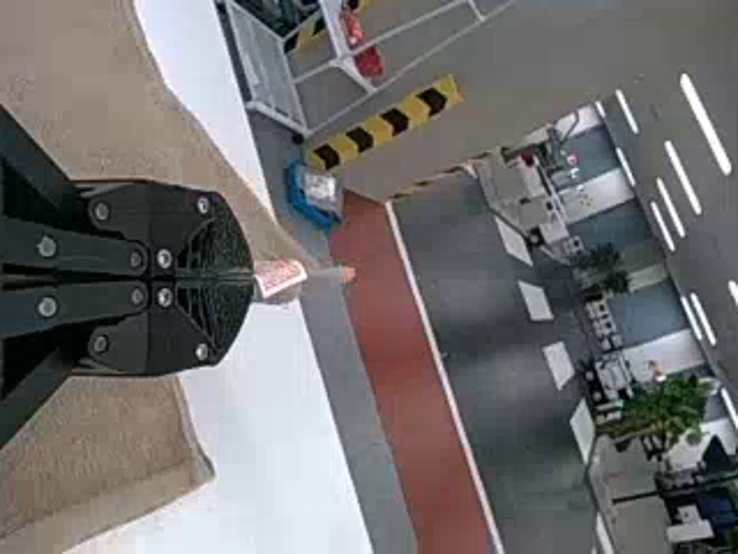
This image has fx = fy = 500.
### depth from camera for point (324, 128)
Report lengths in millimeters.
The distance between the lens and point (324, 128) is 2370 mm.

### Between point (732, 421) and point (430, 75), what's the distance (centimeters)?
Measured point to point, point (732, 421) and point (430, 75) are 1185.6 cm apart.

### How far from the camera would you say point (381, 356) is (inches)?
Point (381, 356) lies at roughly 96.9 in from the camera.

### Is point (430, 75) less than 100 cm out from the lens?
No.

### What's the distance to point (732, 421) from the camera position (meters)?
Seen from the camera, point (732, 421) lies at a depth of 10.186 m.

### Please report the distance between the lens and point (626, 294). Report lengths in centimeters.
In camera coordinates, point (626, 294) has a depth of 1235.2 cm.

